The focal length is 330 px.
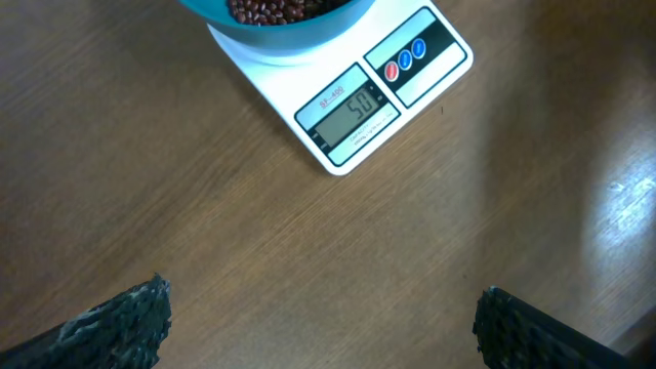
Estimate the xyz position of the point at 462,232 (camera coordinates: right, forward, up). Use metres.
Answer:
(0.109, 0.270, -0.038)

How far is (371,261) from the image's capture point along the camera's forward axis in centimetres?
27.1

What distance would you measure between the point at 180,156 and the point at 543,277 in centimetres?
31.7

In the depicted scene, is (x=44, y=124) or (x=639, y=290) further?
(x=44, y=124)

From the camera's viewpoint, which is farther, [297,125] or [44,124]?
[44,124]

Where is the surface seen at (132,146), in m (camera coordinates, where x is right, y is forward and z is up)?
(-0.172, 0.291, 0.035)

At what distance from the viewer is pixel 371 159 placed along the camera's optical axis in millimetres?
280

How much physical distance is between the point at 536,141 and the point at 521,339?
0.803ft

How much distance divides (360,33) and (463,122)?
113 millimetres

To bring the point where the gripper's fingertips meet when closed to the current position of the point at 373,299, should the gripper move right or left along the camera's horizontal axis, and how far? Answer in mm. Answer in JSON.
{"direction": "right", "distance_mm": 37}

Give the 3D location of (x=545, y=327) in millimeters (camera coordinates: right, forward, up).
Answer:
(47, 72, -31)

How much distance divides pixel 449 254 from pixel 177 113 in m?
0.261

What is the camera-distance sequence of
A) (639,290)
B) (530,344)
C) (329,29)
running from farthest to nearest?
(639,290)
(329,29)
(530,344)

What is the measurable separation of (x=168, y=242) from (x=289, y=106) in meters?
0.153

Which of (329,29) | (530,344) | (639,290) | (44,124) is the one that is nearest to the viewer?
(530,344)

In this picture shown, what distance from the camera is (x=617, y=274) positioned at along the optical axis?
0.262 metres

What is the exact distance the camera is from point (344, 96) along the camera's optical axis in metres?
0.265

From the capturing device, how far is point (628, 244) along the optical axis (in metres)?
0.264

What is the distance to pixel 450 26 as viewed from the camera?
0.886 feet

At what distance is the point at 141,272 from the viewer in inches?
10.96

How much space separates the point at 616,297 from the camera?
0.853ft

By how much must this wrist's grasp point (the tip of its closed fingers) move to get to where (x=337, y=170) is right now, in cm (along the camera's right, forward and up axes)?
(0.8, 17.0, 4.5)

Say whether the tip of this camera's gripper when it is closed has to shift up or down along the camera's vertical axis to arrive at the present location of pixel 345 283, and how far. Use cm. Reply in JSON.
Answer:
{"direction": "down", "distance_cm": 4.6}

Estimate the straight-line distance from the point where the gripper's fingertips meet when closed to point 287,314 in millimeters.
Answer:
191

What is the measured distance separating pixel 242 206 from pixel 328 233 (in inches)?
2.98

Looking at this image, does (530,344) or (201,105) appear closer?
(530,344)

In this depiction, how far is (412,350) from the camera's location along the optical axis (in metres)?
0.263
